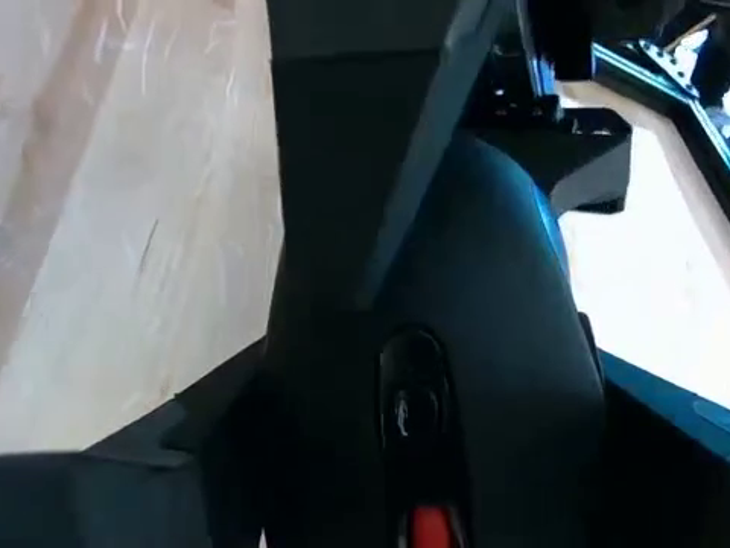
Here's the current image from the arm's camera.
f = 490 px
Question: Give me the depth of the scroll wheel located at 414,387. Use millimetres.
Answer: The scroll wheel located at 414,387 sits about 72 mm away.

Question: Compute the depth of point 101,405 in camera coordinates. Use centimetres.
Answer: 13.6 cm, roughly.

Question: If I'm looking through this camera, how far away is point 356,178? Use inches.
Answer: Point 356,178 sits about 2.6 in away.

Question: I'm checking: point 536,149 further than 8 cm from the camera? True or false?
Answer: true

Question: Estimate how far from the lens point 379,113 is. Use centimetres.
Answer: 6.3 cm or so.

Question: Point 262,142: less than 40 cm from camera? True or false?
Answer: true

